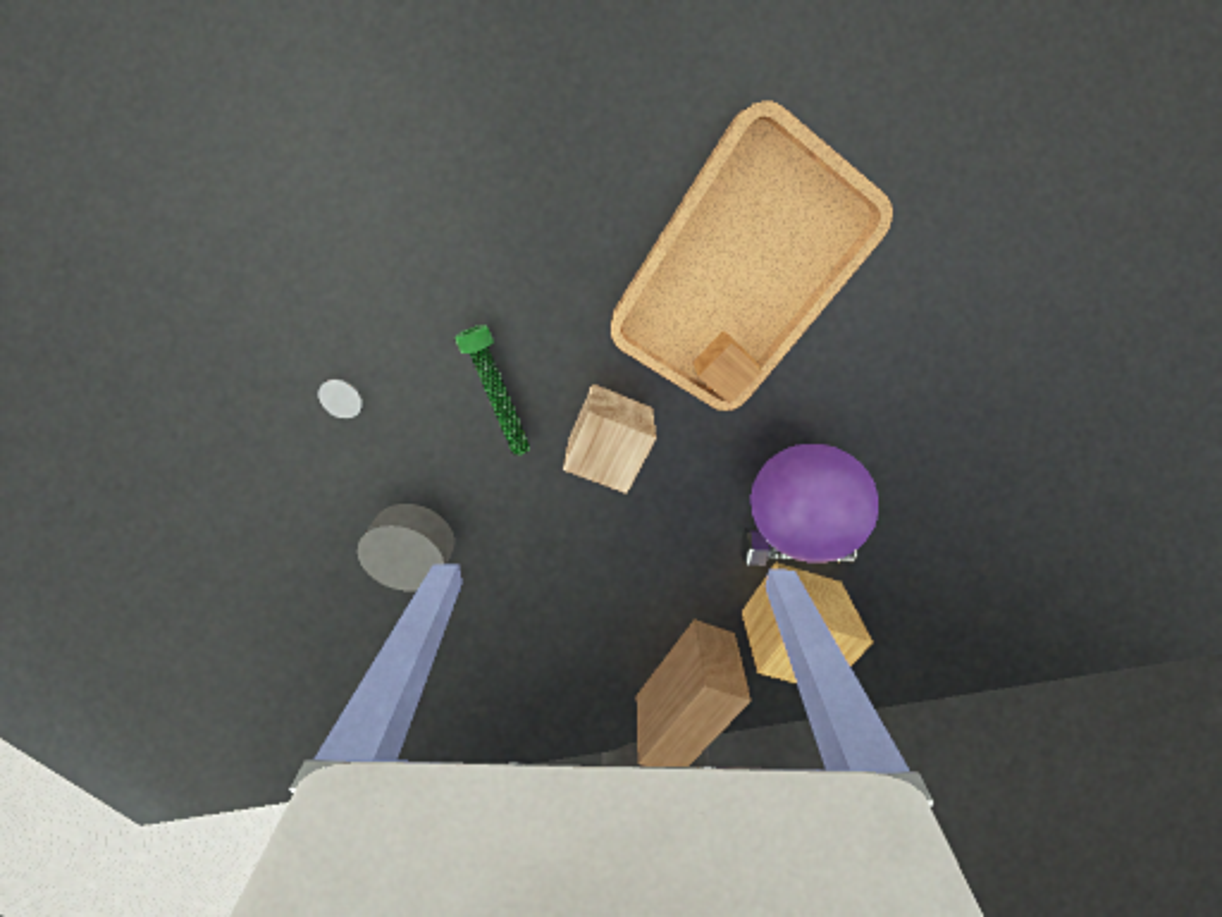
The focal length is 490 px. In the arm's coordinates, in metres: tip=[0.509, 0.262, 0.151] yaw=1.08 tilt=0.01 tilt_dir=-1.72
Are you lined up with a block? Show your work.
Block: at (609, 440)
Spot straight below the gripper: (616, 443)
Gap right in the image ~ -0.003 m
Gap up in the image ~ 0.002 m
Image right, in the arm's axes = (cos(yaw), sin(yaw)) = (cos(1.08), sin(1.08)) = (0.471, 0.882)
Image up, in the arm's axes = (-sin(yaw), cos(yaw)) = (-0.882, 0.471)
Move = gap right * image right + gap up * image up = -0.003 * (0.471, 0.882) + 0.002 * (-0.882, 0.471) = (-0.003, -0.002) m
Target = tip + move = (0.509, 0.262) + (-0.003, -0.002) = (0.506, 0.260) m
Length of the move = sqrt((-0.003)**2 + (-0.002)**2) = 0.004 m
Lined up (within 0.02 m)? 0.004 < 0.02, so yes
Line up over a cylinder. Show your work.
Cylinder: at (404, 545)
Spot straight below the gripper: (616, 443)
Gap right in the image ~ -0.114 m
Gap up in the image ~ -0.072 m
Image right, in the arm's axes = (cos(yaw), sin(yaw)) = (cos(1.08), sin(1.08)) = (0.471, 0.882)
Image up, in the arm's axes = (-sin(yaw), cos(yaw)) = (-0.882, 0.471)
Move = gap right * image right + gap up * image up = -0.114 * (0.471, 0.882) + (-0.072) * (-0.882, 0.471) = (0.010, -0.134) m
Target = tip + move = (0.509, 0.262) + (0.010, -0.134) = (0.519, 0.128) m
Length of the move = sqrt(0.010**2 + (-0.134)**2) = 0.134 m
Lined up already (within 0.02 m)? 0.134 >= 0.02, so no
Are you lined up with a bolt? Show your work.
Bolt: at (492, 385)
Spot straight below the gripper: (616, 443)
Gap right in the image ~ -0.058 m
Gap up in the image ~ 0.018 m
Image right, in the arm's axes = (cos(yaw), sin(yaw)) = (cos(1.08), sin(1.08)) = (0.471, 0.882)
Image up, in the arm's axes = (-sin(yaw), cos(yaw)) = (-0.882, 0.471)
Move = gap right * image right + gap up * image up = -0.058 * (0.471, 0.882) + 0.018 * (-0.882, 0.471) = (-0.043, -0.043) m
Target = tip + move = (0.509, 0.262) + (-0.043, -0.043) = (0.466, 0.219) m
Length of the move = sqrt((-0.043)**2 + (-0.043)**2) = 0.061 m
Lined up (within 0.02 m)? 0.061 >= 0.02, so no
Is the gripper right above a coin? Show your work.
Coin: at (340, 399)
Spot straight below the gripper: (616, 443)
Gap right in the image ~ -0.138 m
Gap up in the image ~ 0.006 m
Image right, in the arm's axes = (cos(yaw), sin(yaw)) = (cos(1.08), sin(1.08)) = (0.471, 0.882)
Image up, in the arm's axes = (-sin(yaw), cos(yaw)) = (-0.882, 0.471)
Move = gap right * image right + gap up * image up = -0.138 * (0.471, 0.882) + 0.006 * (-0.882, 0.471) = (-0.070, -0.119) m
Target = tip + move = (0.509, 0.262) + (-0.070, -0.119) = (0.439, 0.143) m
Length of the move = sqrt((-0.070)**2 + (-0.119)**2) = 0.138 m
Lined up (within 0.02 m)? 0.138 >= 0.02, so no
